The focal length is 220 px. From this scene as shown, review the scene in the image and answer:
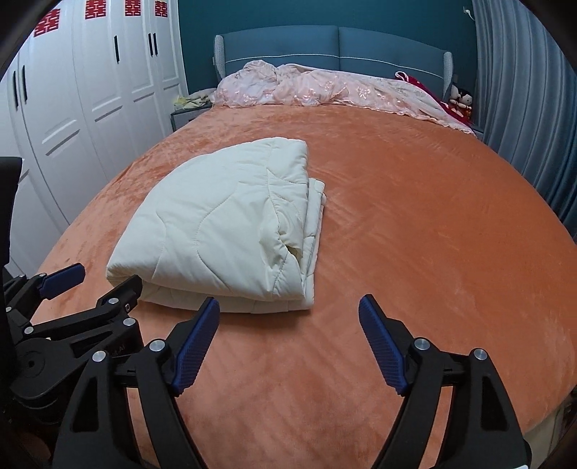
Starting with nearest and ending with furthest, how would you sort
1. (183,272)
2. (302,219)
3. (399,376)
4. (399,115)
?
1. (399,376)
2. (183,272)
3. (302,219)
4. (399,115)

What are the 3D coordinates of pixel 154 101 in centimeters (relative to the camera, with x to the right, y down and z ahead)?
(-106.2, -110.5, 125.0)

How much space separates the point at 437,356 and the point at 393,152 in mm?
655

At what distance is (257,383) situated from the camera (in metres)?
0.187

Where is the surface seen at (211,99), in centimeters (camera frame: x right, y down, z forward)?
(-55.3, -101.5, 128.0)

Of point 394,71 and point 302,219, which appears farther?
point 394,71

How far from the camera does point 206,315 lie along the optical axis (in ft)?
0.323

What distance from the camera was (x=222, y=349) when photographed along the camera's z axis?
0.699ft

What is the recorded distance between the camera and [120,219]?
0.395 metres

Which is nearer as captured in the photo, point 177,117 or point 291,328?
point 291,328

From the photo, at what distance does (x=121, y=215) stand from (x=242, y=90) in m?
1.139

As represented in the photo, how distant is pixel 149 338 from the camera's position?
21.6 cm

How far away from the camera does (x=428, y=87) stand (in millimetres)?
1182

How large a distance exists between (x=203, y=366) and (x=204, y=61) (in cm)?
222.8

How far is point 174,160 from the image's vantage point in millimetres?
594

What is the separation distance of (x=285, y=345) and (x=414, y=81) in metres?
1.798

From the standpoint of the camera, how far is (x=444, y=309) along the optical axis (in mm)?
228

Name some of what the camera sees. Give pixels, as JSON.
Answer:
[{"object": "grey curtain", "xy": [523, 90]}]
